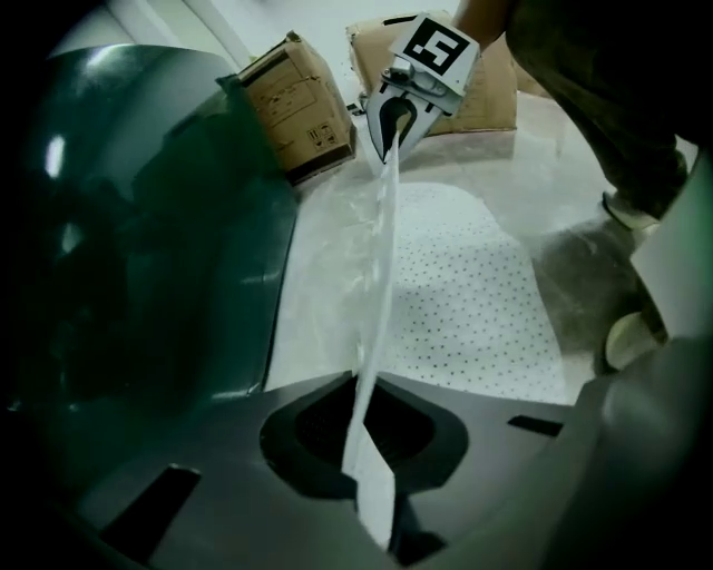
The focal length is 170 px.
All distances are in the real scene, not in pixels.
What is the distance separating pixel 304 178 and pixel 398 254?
70.6cm

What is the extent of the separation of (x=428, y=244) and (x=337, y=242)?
0.21 metres

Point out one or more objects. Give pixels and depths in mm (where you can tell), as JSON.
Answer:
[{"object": "tub", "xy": [146, 246]}, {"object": "dotted sheet", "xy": [468, 302], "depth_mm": 221}]

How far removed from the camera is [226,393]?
0.19 m

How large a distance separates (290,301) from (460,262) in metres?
0.35

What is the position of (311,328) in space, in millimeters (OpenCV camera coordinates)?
(-87, 82, 307)

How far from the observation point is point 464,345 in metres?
0.20

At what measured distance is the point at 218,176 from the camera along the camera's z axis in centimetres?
22.3

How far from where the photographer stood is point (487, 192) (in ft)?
1.01

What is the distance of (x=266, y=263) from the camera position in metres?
0.34

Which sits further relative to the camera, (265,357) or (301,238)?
(301,238)

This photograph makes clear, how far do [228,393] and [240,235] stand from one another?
275 millimetres

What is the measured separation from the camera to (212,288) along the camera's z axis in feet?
0.67

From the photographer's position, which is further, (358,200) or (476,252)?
(358,200)

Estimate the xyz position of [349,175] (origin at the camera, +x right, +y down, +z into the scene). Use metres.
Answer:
(-0.030, -0.417, 0.568)

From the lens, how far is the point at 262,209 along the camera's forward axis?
349 millimetres

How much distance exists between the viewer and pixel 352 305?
0.30m

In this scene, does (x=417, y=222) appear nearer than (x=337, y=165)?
Yes
